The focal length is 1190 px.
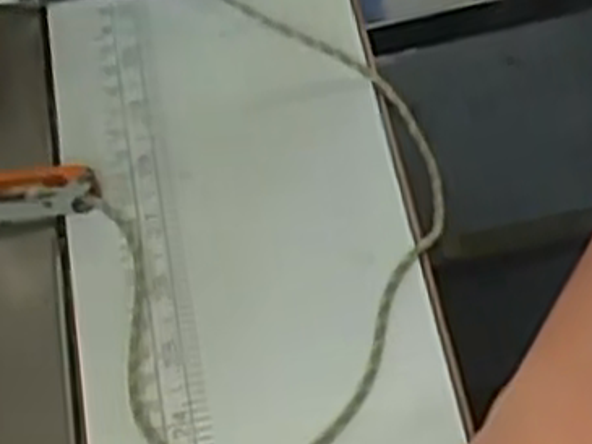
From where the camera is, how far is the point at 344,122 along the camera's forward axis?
431 millimetres

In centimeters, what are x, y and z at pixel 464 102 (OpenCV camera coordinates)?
(17.2, -12.2, 120.8)

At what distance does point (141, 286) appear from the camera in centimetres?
40.4

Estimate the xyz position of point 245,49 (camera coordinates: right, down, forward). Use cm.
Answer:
(-1.9, -6.4, 44.4)

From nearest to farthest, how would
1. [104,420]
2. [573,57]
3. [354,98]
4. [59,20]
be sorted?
[104,420] → [354,98] → [59,20] → [573,57]

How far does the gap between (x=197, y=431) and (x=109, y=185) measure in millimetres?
101

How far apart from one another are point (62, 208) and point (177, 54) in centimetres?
8.0

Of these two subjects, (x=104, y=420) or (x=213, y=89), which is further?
(x=213, y=89)

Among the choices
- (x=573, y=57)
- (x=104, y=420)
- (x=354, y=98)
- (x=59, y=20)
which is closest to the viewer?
(x=104, y=420)

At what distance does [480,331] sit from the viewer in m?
1.01

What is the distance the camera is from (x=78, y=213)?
0.42 metres

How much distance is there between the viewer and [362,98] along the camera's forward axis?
429mm

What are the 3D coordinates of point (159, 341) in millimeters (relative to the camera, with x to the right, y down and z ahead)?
(-45, 39, 394)

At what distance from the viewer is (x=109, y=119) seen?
1.459 feet

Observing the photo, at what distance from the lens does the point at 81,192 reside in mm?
418

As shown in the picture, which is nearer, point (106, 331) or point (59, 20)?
point (106, 331)

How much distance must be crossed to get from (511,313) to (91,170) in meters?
0.64

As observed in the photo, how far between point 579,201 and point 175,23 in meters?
0.94

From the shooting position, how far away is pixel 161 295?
0.40 m

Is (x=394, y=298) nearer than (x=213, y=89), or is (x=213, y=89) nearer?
(x=394, y=298)

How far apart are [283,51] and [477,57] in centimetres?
77.4

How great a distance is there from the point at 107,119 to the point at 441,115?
792 millimetres

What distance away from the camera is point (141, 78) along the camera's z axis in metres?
0.46
